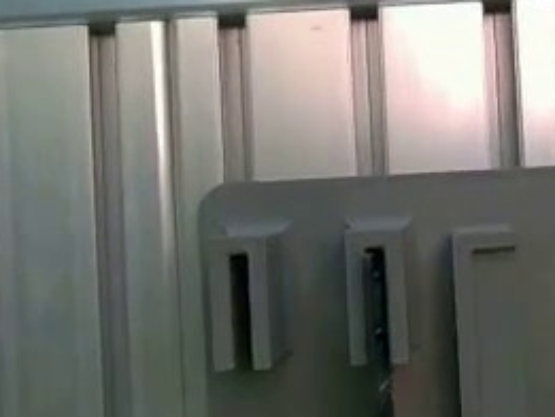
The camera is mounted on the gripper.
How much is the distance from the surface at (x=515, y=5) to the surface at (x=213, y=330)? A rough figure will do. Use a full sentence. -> Between the surface at (x=515, y=5) and the surface at (x=213, y=330), the distance is 13 cm.
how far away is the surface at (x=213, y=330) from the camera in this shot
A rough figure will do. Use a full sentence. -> The surface at (x=213, y=330) has a depth from the camera of 23 cm.
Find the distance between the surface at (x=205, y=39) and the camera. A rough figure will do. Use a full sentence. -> The depth at the surface at (x=205, y=39) is 25 cm.
